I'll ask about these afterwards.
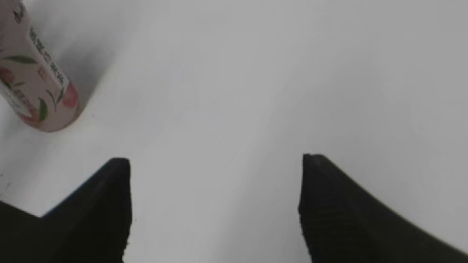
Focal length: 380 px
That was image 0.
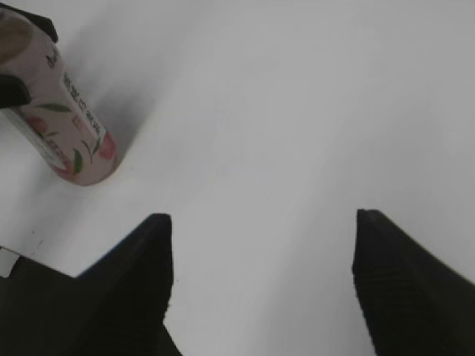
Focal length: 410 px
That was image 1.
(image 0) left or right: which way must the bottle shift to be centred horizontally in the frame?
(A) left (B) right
B
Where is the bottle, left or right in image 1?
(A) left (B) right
A
